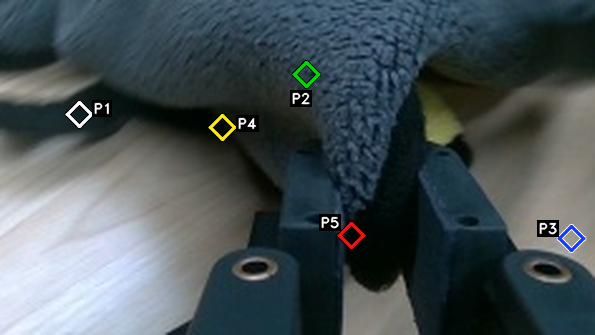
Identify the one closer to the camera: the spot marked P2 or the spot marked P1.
The spot marked P2
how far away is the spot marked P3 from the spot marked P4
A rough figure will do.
~0.12m
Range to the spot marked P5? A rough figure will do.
~0.09m
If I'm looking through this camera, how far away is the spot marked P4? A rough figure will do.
~0.18m
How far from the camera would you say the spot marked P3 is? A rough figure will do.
~0.18m
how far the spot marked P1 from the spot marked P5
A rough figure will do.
~0.10m
